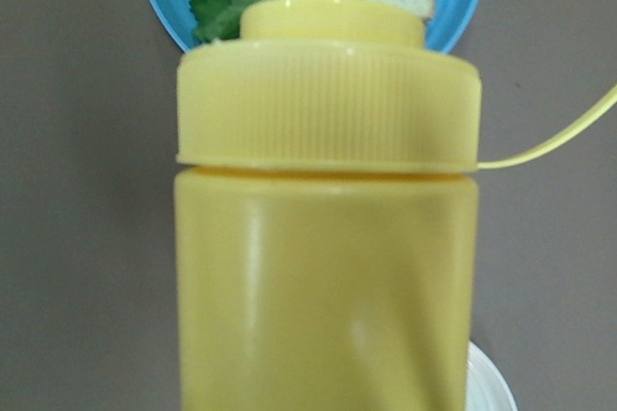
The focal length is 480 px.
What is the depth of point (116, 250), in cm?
29.7
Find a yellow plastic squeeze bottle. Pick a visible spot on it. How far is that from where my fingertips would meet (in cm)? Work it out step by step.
Where the fingertips would meet: pixel (336, 399), depth ≈ 16.4 cm
Yellow plastic squeeze bottle: pixel (328, 198), depth ≈ 7.2 cm
Forward = object depth - fingertip depth = 7.2 - 16.4 = -9.2 cm
Right of the fingertips ≈ 0.5 cm
Down from the fingertips ≈ -6.4 cm
Total distance = √(forward² + right² + down²) = √((-9.2)² + 0.5² + (-6.4)²) = 11.2 cm
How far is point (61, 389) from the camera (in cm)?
30.2
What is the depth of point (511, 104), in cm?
31.5
